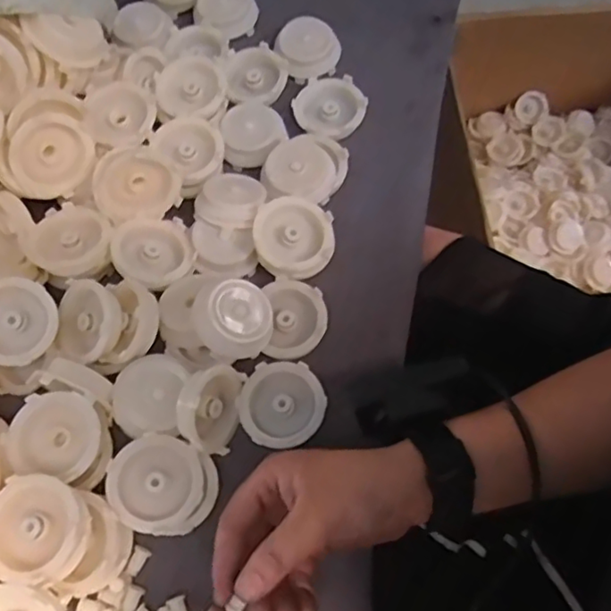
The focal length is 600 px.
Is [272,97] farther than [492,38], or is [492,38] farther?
[492,38]

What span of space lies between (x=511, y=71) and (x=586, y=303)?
61.6 cm

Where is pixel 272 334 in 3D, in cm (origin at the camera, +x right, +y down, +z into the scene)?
(-2.3, 2.0, 41.1)

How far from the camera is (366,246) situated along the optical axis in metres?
0.45

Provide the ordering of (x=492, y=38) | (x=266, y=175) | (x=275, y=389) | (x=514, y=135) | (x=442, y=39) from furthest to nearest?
1. (x=514, y=135)
2. (x=492, y=38)
3. (x=442, y=39)
4. (x=266, y=175)
5. (x=275, y=389)

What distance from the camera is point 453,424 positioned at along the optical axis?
0.33m

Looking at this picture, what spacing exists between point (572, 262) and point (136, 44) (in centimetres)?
71.0

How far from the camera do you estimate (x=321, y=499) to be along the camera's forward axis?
0.995ft

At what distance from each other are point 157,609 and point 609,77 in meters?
1.06

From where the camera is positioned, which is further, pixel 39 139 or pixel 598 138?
pixel 598 138

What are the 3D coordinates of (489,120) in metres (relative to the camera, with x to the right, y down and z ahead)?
(0.330, -0.333, 1.087)

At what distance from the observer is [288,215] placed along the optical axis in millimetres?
423

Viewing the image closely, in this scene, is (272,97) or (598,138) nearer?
(272,97)

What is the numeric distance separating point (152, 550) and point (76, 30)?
0.34 meters

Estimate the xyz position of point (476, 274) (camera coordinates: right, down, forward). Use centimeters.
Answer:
(16.9, -3.1, 59.8)

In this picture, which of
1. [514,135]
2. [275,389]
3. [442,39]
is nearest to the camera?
[275,389]

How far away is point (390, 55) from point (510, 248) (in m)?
0.51

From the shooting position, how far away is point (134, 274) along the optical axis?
388mm

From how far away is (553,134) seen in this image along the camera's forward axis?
105.1 cm

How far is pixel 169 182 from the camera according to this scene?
419 mm

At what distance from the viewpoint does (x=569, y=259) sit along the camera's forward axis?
92.7cm

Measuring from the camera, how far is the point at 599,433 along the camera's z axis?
32.8 centimetres

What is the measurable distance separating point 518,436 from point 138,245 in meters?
0.27
